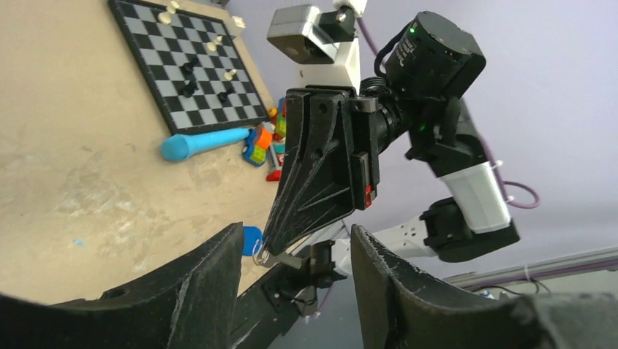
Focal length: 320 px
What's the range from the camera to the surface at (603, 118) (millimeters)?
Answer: It's roughly 627 millimeters from the lens.
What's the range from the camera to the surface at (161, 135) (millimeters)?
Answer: It's roughly 615 millimeters from the lens.
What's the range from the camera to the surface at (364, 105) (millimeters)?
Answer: It's roughly 226 millimeters from the lens.
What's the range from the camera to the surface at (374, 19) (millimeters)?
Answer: It's roughly 786 millimeters from the lens.
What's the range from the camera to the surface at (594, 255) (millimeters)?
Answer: It's roughly 666 millimeters from the lens.
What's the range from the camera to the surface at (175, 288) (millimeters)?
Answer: It's roughly 74 millimeters from the lens.
